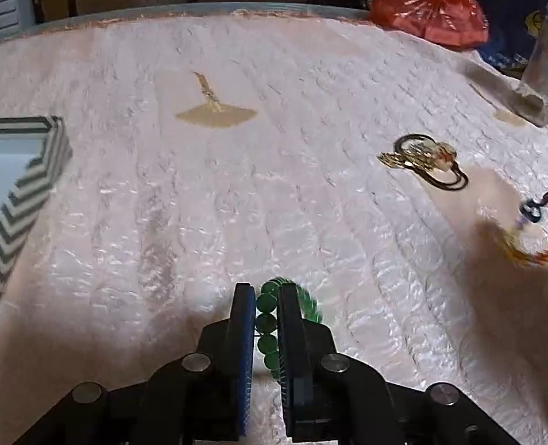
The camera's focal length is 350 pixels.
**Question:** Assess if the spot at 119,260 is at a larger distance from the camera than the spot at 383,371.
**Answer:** Yes.

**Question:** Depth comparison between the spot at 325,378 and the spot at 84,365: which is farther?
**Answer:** spot at 84,365

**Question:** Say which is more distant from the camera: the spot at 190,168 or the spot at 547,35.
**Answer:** spot at 547,35

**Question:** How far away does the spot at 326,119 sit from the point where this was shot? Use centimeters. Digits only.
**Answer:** 32.0

